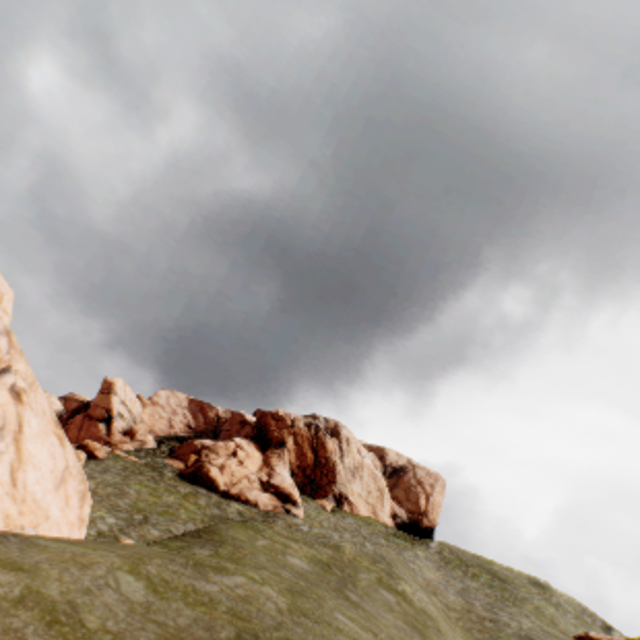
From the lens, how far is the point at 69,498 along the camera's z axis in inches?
863

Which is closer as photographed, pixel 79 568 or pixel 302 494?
pixel 79 568

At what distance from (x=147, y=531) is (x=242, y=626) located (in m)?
31.6

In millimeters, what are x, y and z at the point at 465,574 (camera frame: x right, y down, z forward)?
(14607, 25850, 63013)

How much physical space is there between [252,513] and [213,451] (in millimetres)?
10324

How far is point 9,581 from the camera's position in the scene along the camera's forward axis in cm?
1125

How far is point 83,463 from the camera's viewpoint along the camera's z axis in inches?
2150

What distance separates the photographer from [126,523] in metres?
42.6

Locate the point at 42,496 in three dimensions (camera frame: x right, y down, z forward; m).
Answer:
(-8.55, 5.53, 19.55)

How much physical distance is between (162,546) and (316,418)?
54.3m

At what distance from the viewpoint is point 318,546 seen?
95.8 feet

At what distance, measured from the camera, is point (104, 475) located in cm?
5251

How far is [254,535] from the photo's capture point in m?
26.9

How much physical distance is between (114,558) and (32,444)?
6.47 meters

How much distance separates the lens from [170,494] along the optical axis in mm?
54639

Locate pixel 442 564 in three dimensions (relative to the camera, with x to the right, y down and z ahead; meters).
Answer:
(12.31, 24.80, 63.11)

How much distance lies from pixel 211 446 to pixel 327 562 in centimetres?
4159

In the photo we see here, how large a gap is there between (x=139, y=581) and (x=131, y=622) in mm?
1964

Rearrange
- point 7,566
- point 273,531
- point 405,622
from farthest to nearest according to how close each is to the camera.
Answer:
point 273,531 → point 405,622 → point 7,566

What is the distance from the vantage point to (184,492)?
56949mm

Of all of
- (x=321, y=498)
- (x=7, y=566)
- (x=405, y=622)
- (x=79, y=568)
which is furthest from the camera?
(x=321, y=498)

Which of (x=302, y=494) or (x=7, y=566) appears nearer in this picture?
(x=7, y=566)
